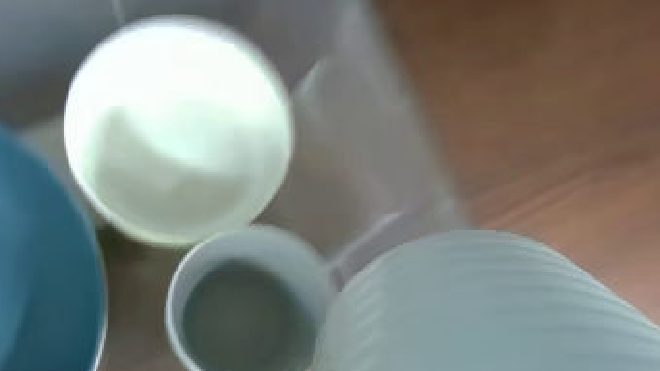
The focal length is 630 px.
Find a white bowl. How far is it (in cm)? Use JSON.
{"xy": [176, 107], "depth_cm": 37.4}
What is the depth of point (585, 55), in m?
0.484
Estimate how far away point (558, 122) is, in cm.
47.0
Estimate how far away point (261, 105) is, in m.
0.364
